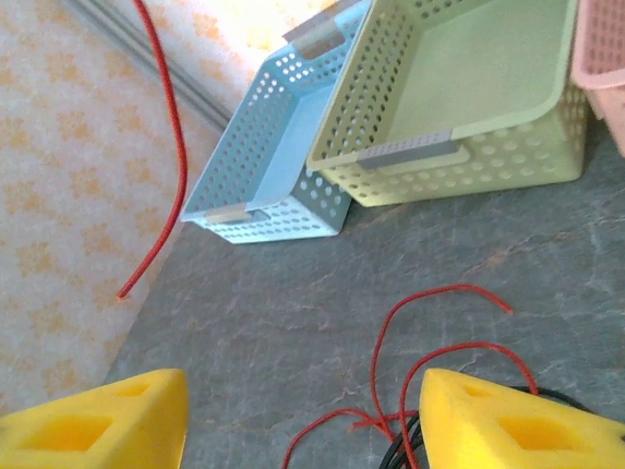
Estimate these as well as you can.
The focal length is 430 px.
[INFO] point <79, 130> z-depth: 0.686 meters.
[INFO] point <233, 193> z-depth: 0.574 meters.
[INFO] point <393, 225> z-depth: 0.395 meters.
[INFO] point <251, 238> z-depth: 0.520 meters.
[INFO] point <464, 408> z-depth: 0.073 meters.
[INFO] point <443, 295> z-depth: 0.322 meters.
[INFO] point <478, 217> distance to camera: 0.338 meters.
[INFO] point <233, 193> ↔ point <393, 225> distance: 0.258 meters.
